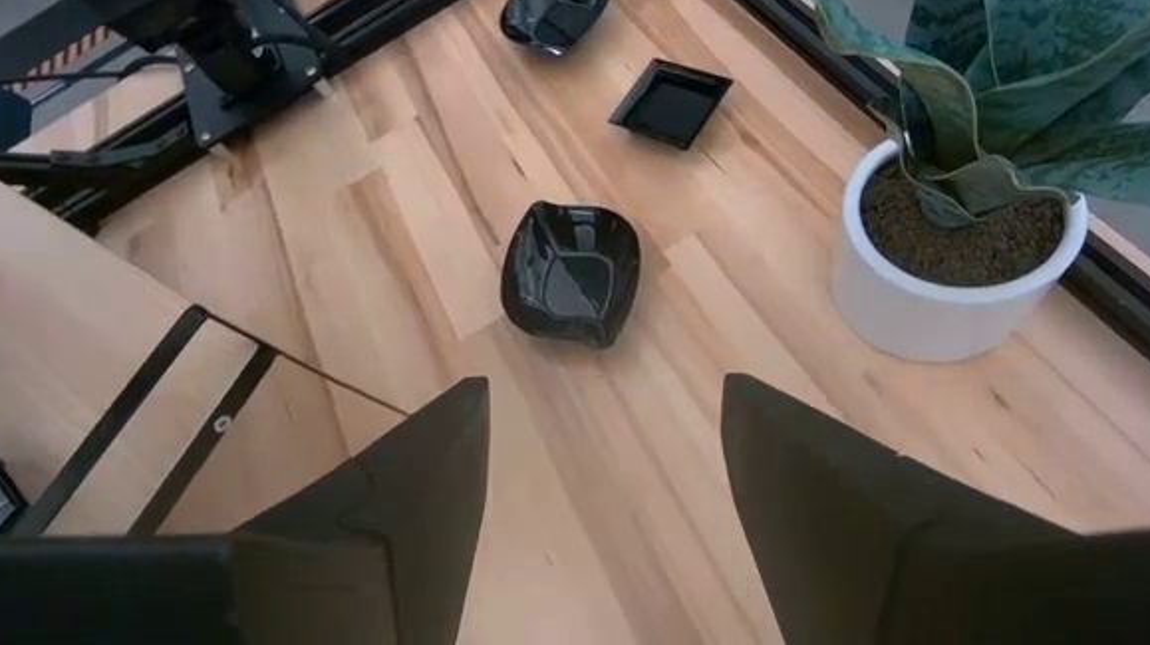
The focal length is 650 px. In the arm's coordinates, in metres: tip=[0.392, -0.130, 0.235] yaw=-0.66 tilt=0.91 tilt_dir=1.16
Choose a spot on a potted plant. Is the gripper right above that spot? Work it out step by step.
Potted plant: pixel (1047, 38)
Going straight down, the gripper lands at: (721, 568)
Offset right in the picture ≈ 0.138 m
Offset up in the picture ≈ 0.147 m
Picture right, in the arm's axes = (cos(yaw), sin(yaw)) = (cos(-0.66), sin(-0.66)) = (0.790, -0.613)
Picture up, in the arm's axes = (-sin(yaw), cos(yaw)) = (0.613, 0.790)
Move = offset right × picture right + offset up × picture up = 0.138 × (0.790, -0.613) + 0.147 × (0.613, 0.790) = (0.199, 0.032) m
New position = tip + move = (0.392, -0.130) + (0.199, 0.032) = (0.591, -0.098) m
Length of the move = √(0.199² + 0.032²) = 0.202 m
Lined up (within 0.02 m)? 0.202 ≥ 0.02, so no
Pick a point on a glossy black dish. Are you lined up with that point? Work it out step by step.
Glossy black dish: pixel (664, 112)
Going straight down, the gripper lands at: (721, 568)
Offset right in the picture ≈ -0.002 m
Offset up in the picture ≈ 0.287 m
Picture right, in the arm's axes = (cos(yaw), sin(yaw)) = (cos(-0.66), sin(-0.66)) = (0.790, -0.613)
Picture up, in the arm's axes = (-sin(yaw), cos(yaw)) = (0.613, 0.790)
Move = offset right × picture right + offset up × picture up = -0.002 × (0.790, -0.613) + 0.287 × (0.613, 0.790) = (0.174, 0.228) m
New position = tip + move = (0.392, -0.130) + (0.174, 0.228) = (0.566, 0.098) m
Length of the move = √(0.174² + 0.228²) = 0.287 m
Lined up (within 0.02 m)? 0.287 ≥ 0.02, so no
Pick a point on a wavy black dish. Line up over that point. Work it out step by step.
Wavy black dish: pixel (571, 266)
Going straight down, the gripper lands at: (721, 568)
Offset right in the picture ≈ -0.064 m
Offset up in the picture ≈ 0.161 m
Picture right, in the arm's axes = (cos(yaw), sin(yaw)) = (cos(-0.66), sin(-0.66)) = (0.790, -0.613)
Picture up, in the arm's axes = (-sin(yaw), cos(yaw)) = (0.613, 0.790)
Move = offset right × picture right + offset up × picture up = -0.064 × (0.790, -0.613) + 0.161 × (0.613, 0.790) = (0.048, 0.166) m
New position = tip + move = (0.392, -0.130) + (0.048, 0.166) = (0.440, 0.036) m
Length of the move = √(0.048² + 0.166²) = 0.173 m
Already lined up (within 0.02 m)? 0.173 ≥ 0.02, so no
